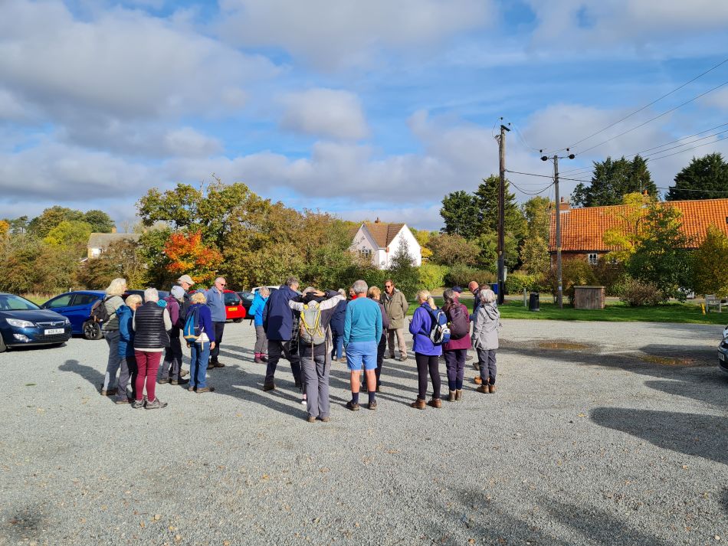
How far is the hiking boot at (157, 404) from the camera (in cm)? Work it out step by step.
Edges: (145, 406), (167, 403)
True size ≈ 31.8 cm
Apparent size = √((167 - 145)² + (406 - 403)²) = 22 px
Focal length ≈ 550 px
Depth = focal length × true size / apparent size = 550 × 31.8 / 22 = 795.0 cm
